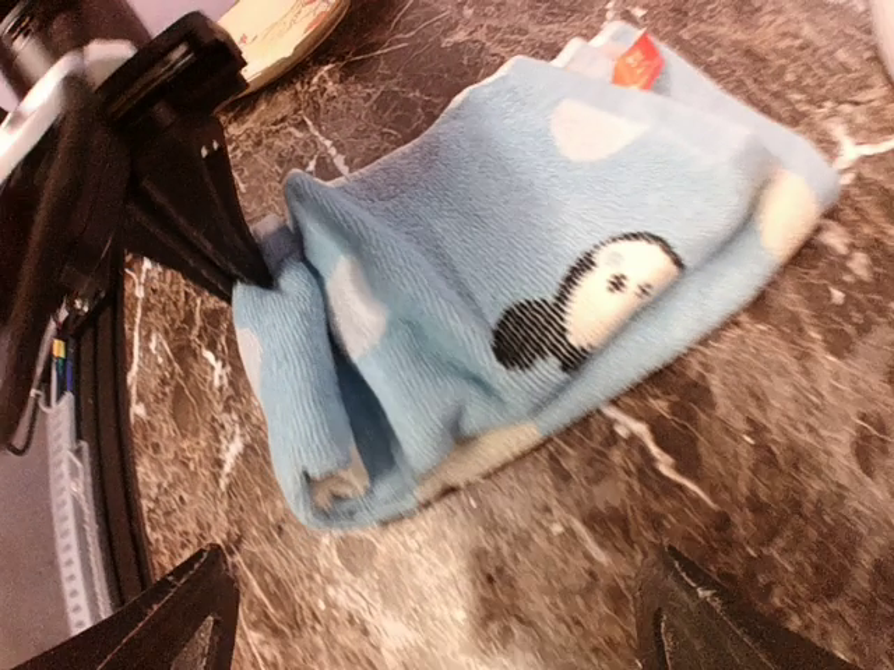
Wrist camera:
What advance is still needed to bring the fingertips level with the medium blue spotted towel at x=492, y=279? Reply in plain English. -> For the fingertips to be even with the medium blue spotted towel at x=492, y=279, the arm must advance 3.0 in.
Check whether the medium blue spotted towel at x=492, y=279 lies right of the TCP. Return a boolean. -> True
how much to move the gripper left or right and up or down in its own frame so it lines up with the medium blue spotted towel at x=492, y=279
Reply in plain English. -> Aligning the claw with the medium blue spotted towel at x=492, y=279 in gripper coordinates takes 0.7 in right and 1.6 in up.
